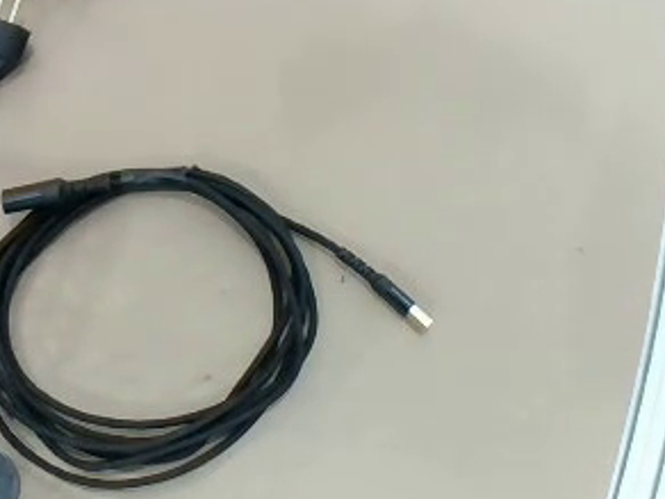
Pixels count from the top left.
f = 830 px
the depth at the large coil at (144, 315)? No need to be exact. Answer in a sentence. Don't guess: give "None" if it isn't shown. -> The large coil at (144, 315) is at a depth of 40 cm.
What's the camera's distance to point (463, 370)? No need to be exact. Answer in a sentence. -> Point (463, 370) sits 40 cm from the camera.
Would point (272, 420) be more than 15 cm from the camera in this shot? (yes/no) -> Yes
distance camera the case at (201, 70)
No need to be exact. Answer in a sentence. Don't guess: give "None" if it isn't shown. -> None
